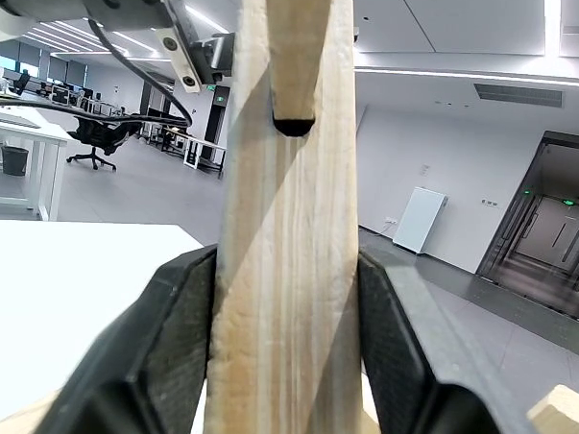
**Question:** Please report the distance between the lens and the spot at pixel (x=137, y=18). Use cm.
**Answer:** Estimated at 19 centimetres.

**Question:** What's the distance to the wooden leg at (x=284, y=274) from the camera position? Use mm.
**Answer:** It's about 82 millimetres away.

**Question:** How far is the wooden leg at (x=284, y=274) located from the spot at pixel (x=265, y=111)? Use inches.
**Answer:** Straight line: 2 inches.

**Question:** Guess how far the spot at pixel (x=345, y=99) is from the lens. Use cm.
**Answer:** Roughly 10 centimetres.

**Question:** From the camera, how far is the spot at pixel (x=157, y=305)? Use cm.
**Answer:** Estimated at 6 centimetres.

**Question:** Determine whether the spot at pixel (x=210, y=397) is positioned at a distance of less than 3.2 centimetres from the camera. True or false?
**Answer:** False

